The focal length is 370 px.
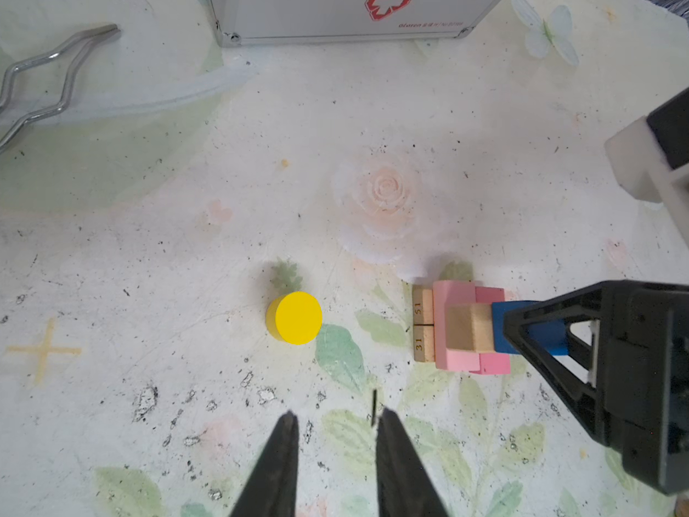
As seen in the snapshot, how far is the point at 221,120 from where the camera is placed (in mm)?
259

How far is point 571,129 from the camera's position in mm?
411

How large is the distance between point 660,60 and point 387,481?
2.259 ft

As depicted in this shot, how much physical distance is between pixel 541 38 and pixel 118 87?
44.3 cm

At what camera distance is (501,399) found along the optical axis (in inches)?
12.50

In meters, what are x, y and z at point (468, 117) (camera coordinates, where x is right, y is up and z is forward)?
(0.120, 0.129, 0.352)

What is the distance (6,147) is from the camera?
0.21 m

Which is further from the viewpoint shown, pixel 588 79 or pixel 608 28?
pixel 608 28

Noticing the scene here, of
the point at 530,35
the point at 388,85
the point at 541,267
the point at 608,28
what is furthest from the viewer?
the point at 608,28

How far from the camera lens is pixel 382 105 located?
1.031ft

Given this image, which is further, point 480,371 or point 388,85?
point 388,85

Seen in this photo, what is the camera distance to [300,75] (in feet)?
0.95

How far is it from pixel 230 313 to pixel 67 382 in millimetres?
91

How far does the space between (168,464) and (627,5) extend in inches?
28.72

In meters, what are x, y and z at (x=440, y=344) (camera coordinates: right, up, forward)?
(0.069, -0.057, 0.275)

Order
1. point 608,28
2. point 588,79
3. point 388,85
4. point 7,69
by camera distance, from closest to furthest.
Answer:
point 7,69
point 388,85
point 588,79
point 608,28

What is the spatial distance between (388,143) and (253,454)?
0.24m

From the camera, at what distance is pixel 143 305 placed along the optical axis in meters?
0.23

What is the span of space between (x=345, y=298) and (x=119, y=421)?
6.02 inches

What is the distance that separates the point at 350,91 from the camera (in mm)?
304

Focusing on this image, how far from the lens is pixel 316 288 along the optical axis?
26.9cm

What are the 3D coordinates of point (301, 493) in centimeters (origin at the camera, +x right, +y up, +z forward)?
(-2.8, -13.8, 24.7)

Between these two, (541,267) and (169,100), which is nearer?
(169,100)
